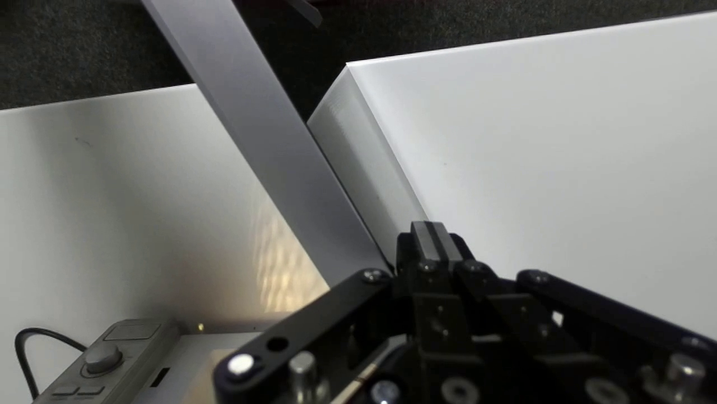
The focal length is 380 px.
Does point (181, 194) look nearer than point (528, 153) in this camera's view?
No

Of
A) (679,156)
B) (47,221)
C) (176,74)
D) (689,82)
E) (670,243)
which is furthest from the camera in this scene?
(176,74)

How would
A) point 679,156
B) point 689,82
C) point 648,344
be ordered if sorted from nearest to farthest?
point 648,344 → point 689,82 → point 679,156

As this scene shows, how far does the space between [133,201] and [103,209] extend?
3.9 cm

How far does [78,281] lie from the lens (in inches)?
19.09

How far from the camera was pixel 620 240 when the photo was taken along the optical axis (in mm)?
409

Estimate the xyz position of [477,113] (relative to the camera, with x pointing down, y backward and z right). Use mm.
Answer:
(-86, -375, 122)

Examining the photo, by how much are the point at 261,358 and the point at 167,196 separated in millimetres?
397

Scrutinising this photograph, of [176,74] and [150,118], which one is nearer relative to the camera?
[150,118]

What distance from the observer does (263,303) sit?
18.69 inches

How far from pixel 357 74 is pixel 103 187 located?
1.027 feet

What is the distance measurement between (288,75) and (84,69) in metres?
0.70

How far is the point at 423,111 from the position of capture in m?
0.38

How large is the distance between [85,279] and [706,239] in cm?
71.2

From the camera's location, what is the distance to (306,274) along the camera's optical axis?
1.491 ft

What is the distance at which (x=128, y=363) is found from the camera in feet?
1.33

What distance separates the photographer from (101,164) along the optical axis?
42.6 centimetres

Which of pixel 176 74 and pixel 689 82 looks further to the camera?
pixel 176 74

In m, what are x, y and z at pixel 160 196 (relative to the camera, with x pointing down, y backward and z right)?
(-0.005, -0.434, -0.217)

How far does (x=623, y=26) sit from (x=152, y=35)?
52.12 inches

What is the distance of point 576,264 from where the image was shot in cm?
42.3

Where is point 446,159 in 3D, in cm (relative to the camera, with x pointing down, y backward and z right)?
(-4.3, -39.3, 9.6)

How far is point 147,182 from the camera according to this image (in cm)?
42.9
